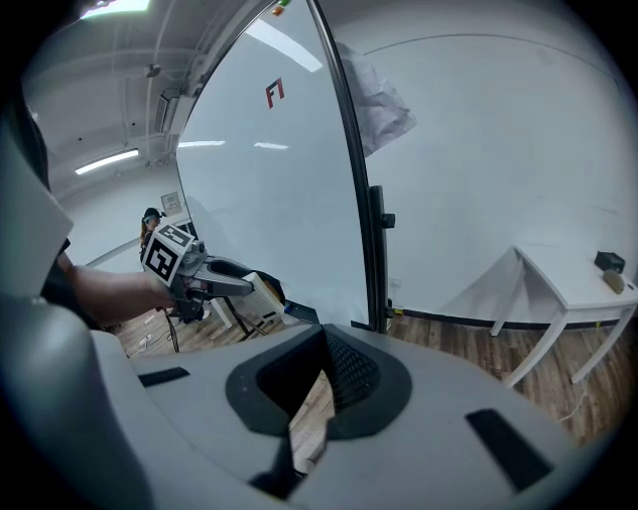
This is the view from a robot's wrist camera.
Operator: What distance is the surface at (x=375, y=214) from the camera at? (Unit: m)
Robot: 0.224 m
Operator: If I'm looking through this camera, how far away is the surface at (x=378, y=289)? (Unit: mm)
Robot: 281 mm
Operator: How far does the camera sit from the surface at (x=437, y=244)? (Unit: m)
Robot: 0.899 m
